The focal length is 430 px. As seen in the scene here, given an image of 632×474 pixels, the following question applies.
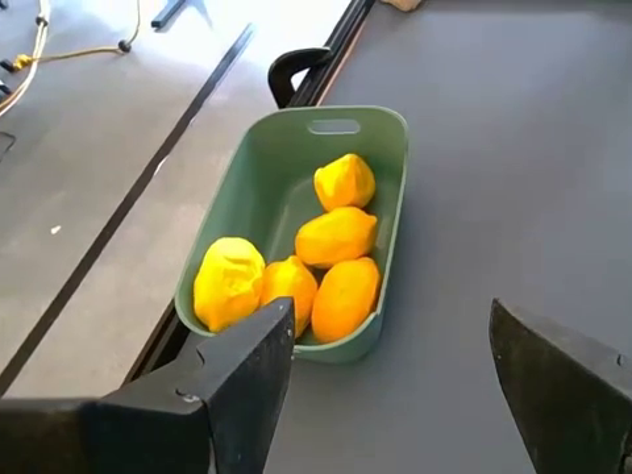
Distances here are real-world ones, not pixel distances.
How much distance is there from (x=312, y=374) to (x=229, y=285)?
9.6 cm

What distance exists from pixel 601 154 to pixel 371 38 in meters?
0.304

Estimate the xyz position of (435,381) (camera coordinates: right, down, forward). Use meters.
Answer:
(0.085, 0.103, 0.296)

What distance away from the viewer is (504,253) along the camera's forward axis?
0.328 meters

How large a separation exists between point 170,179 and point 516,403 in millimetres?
1868

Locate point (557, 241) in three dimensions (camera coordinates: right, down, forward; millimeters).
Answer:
(191, 4, 318)

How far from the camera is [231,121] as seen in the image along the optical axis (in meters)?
1.903

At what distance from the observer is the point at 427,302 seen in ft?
1.075

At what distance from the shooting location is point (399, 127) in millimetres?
335

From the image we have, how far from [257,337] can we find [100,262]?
1.803 m

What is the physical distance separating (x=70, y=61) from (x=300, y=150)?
2859 millimetres

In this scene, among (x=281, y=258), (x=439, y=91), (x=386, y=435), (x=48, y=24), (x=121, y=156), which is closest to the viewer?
(x=386, y=435)

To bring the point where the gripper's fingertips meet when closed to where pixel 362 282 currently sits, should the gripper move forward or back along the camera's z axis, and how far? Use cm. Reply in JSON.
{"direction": "forward", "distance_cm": 19.5}

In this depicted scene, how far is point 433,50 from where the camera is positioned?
479 mm

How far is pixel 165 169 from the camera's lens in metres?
1.868

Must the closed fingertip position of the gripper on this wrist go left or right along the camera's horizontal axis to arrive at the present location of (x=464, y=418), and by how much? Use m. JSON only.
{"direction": "right", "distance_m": 0.079}

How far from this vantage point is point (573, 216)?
0.325 metres

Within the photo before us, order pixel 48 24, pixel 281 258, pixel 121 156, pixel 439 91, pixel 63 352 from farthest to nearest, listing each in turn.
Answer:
pixel 48 24
pixel 121 156
pixel 63 352
pixel 439 91
pixel 281 258

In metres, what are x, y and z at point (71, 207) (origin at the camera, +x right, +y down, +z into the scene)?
(-1.039, -0.126, 1.927)

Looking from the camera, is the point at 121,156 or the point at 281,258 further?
the point at 121,156

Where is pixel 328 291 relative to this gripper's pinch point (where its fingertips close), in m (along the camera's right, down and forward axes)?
(-0.011, 0.019, 0.201)

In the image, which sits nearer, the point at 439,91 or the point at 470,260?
the point at 470,260

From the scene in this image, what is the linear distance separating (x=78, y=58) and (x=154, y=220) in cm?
157.4

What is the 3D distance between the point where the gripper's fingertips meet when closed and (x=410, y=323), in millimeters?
227

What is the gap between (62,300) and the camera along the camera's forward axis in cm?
165.6

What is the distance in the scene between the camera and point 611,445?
0.189ft
